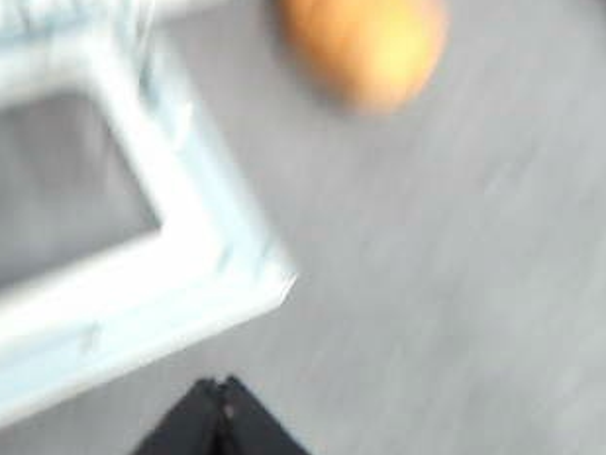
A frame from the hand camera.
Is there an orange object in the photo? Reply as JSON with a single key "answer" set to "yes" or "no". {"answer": "yes"}
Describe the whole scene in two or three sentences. A blurry view shows a plain grey surface with a white and pale-blue object, which has a dark grey panel framed in white, on the left. A rounded orange object sits near the top edge. The dark tip of what is probably the gripper pokes in at the bottom.
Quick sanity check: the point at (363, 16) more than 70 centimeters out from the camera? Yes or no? No
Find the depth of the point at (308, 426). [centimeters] 39.1
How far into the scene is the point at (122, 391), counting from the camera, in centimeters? 37.1
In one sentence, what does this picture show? It shows a blurred close view of a grey surface holding a white and pale-blue object with a dark panel and a rounded orange object, with a dark gripper tip at the bottom edge.
